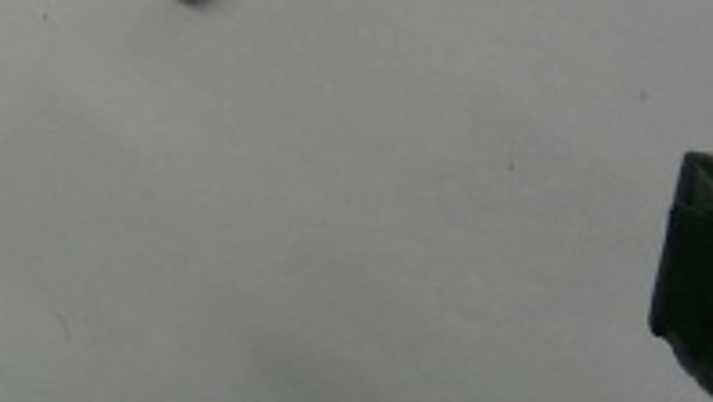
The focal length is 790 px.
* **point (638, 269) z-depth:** 18.1cm
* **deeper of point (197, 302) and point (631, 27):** Point (631, 27)
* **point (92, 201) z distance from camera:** 17.0cm
